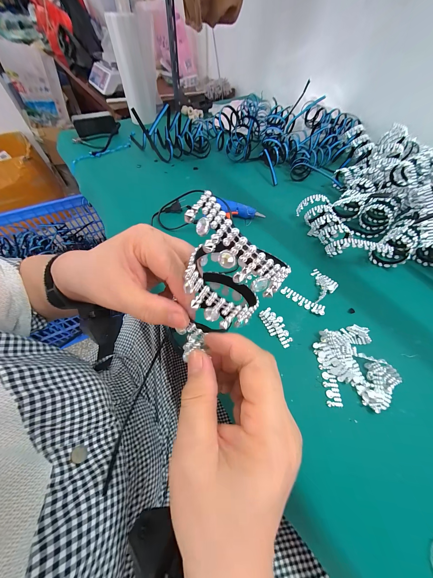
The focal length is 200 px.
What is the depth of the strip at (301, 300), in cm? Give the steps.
Edges: (281, 288), (324, 314)
Physical span ≈ 9.1 cm
Apparent span = √((324 - 281)² + (314 - 288)²) = 50 px
Distance from the camera = focal length · physical span / apparent span = 200 · 9.1 / 50 = 36.4 cm
